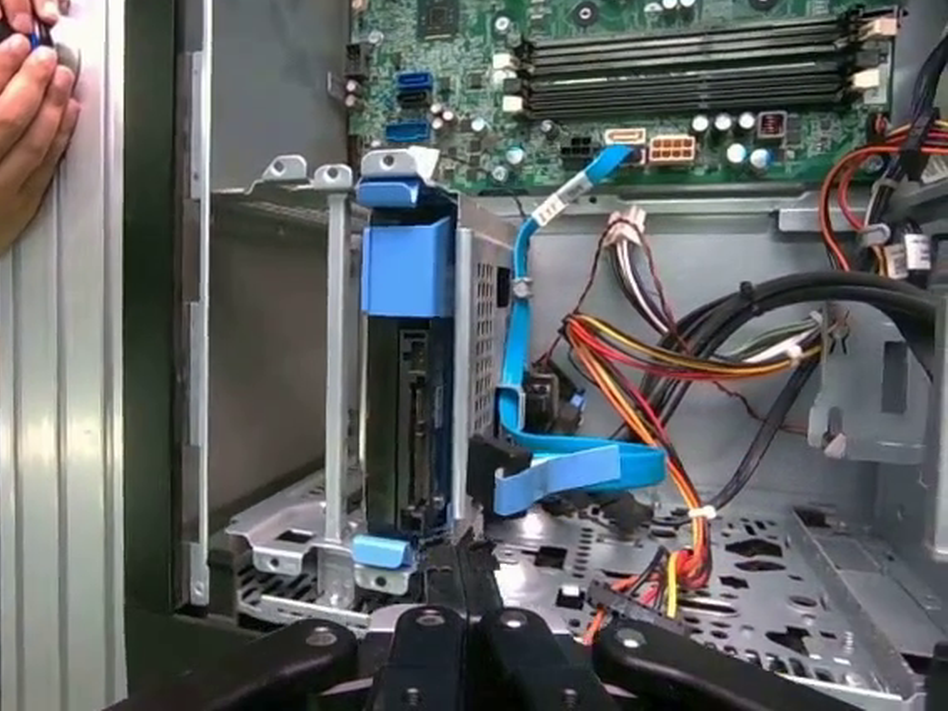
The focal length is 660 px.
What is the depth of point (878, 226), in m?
0.24
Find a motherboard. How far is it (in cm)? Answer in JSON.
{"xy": [716, 40], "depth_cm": 28.6}
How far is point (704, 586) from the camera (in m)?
0.22
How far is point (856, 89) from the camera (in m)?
0.26
